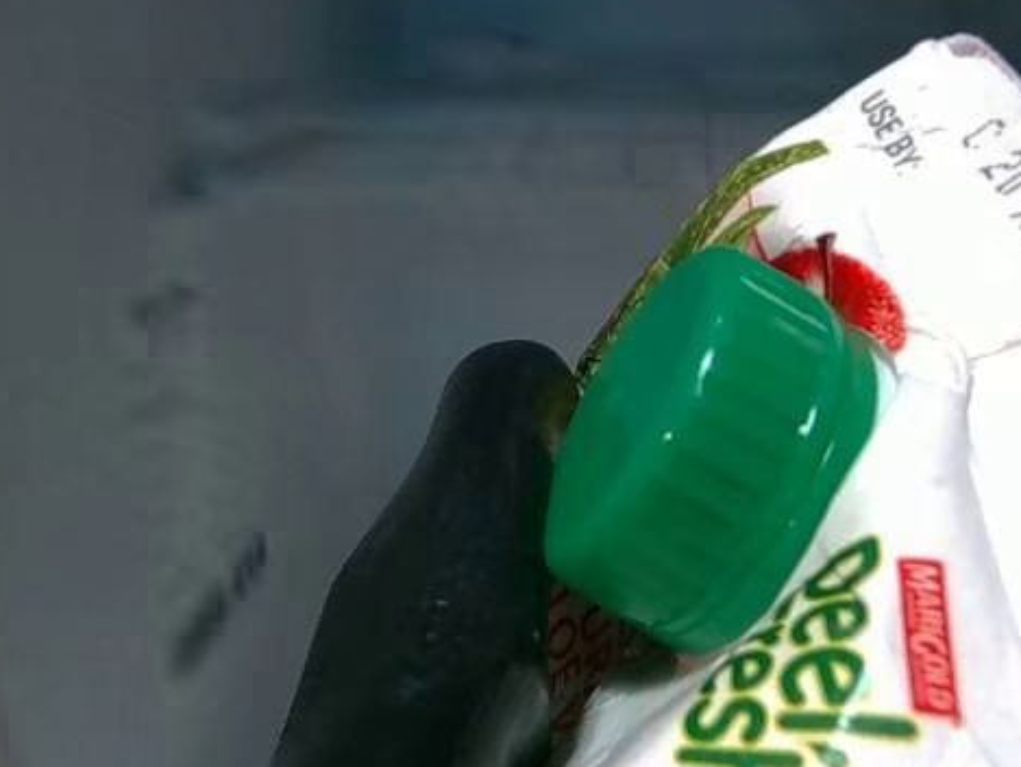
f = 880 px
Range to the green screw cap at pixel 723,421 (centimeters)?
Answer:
6.2 centimeters
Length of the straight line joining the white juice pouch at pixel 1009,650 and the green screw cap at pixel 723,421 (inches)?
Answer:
0.9 inches
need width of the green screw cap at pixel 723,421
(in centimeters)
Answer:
2.1 centimeters
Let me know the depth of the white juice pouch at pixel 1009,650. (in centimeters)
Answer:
5.8 centimeters
